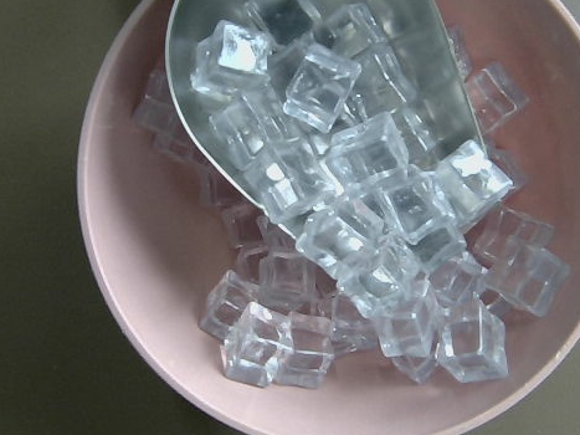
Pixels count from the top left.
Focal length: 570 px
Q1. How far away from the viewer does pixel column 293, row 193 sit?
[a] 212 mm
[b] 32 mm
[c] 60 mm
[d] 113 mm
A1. a

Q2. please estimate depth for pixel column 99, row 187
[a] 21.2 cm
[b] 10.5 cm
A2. a

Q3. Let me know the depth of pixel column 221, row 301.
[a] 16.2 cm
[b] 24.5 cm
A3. b

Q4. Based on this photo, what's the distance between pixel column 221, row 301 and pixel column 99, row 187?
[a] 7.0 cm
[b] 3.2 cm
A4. a

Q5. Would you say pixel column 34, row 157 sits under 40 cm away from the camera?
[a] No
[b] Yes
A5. b

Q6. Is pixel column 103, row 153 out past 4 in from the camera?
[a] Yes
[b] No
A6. a

